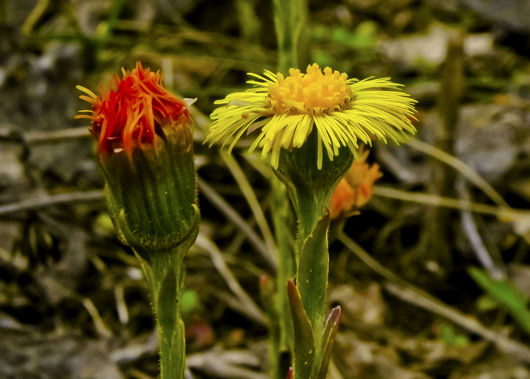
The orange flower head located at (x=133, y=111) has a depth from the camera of 3.5 inches.
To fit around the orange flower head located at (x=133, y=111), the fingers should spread 0.5 inches.
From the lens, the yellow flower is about 3.6 inches away.
